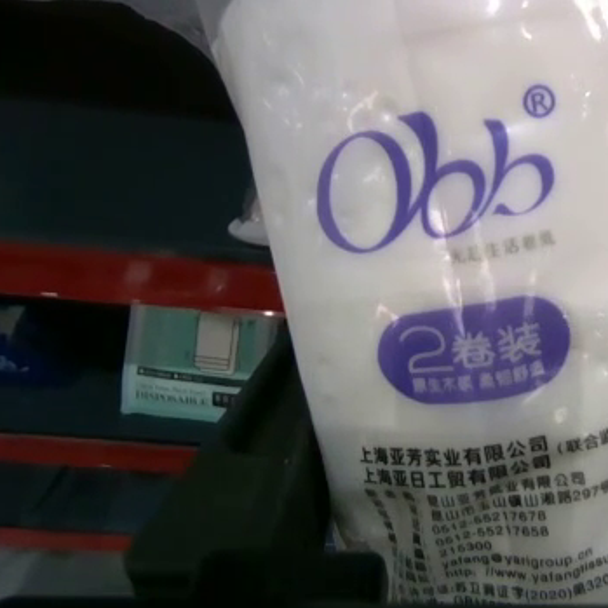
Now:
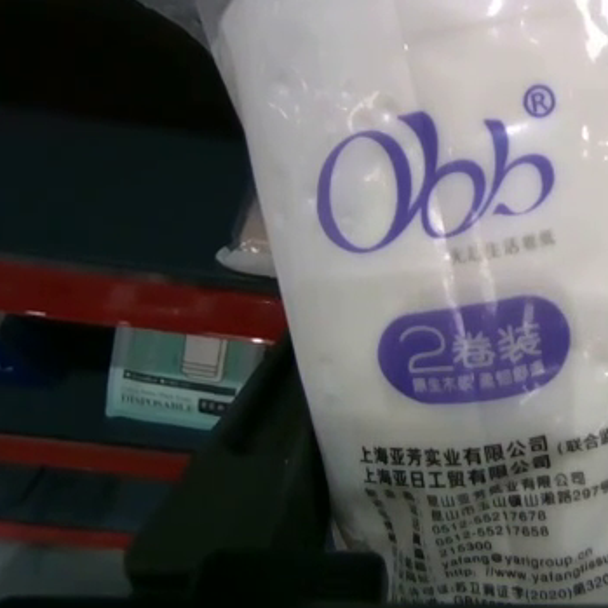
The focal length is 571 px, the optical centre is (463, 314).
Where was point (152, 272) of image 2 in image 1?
[166, 248]
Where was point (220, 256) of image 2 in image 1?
[232, 229]
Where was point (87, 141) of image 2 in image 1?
[97, 129]
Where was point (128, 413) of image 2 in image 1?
[143, 410]
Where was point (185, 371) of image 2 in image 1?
[198, 365]
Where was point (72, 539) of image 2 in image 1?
[90, 543]
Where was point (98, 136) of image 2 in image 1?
[107, 124]
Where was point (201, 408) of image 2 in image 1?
[214, 402]
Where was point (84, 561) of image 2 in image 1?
[103, 566]
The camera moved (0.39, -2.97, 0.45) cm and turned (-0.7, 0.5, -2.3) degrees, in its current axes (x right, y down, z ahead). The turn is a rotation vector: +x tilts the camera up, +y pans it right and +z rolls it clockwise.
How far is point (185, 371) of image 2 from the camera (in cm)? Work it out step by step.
Match in image 1: (198, 365)
Lens distortion: small
Corrected for the turn = (198, 365) rotated by (0.7, -0.5, 2.3) degrees = (190, 347)
Shift in y = 347 - 371 = -24 px
Pixels from centre = 347 - 314 = 33 px
Depth = (focal length * move down - pixels from centre * move ahead) / shift = (571 * (-2.97) - 33 * 0.45) / (-24) = (-1695.87 - 14.85) / (-24) = -1710.72 / (-24) = 71.3 cm
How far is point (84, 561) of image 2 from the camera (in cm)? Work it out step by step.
Match in image 1: (103, 566)
Lens distortion: small
Corrected for the turn = (103, 566) rotated by (0.7, -0.5, 2.3) degrees = (88, 544)
Shift in y = 544 - 561 = -17 px
Pixels from centre = 544 - 314 = 230 px
Depth = (focal length * move down - pixels from centre * move ahead) / shift = (571 * (-2.97) - 230 * 0.45) / (-17) = (-1695.87 - 103.5) / (-17) = -1799.37 / (-17) = 105.8 cm
